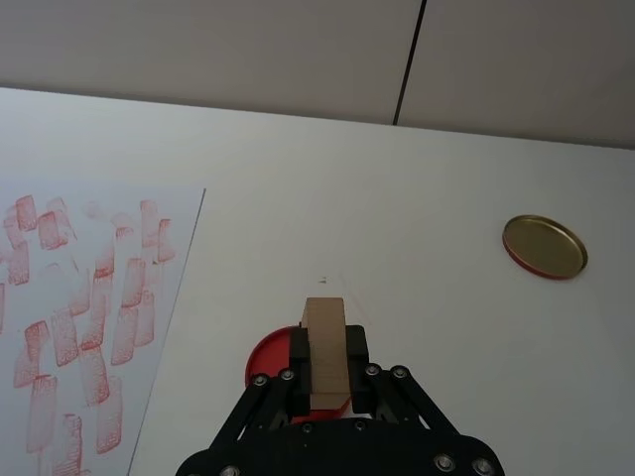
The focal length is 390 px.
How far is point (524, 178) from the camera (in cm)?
37.8
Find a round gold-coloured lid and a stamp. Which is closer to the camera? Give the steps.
Round gold-coloured lid: pixel (544, 246), depth ≈ 32.2 cm
Stamp: pixel (325, 350), depth ≈ 16.0 cm
Comparison: 16.0 < 32.2
Closer: stamp
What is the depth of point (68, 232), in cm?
29.7
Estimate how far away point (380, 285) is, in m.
0.289
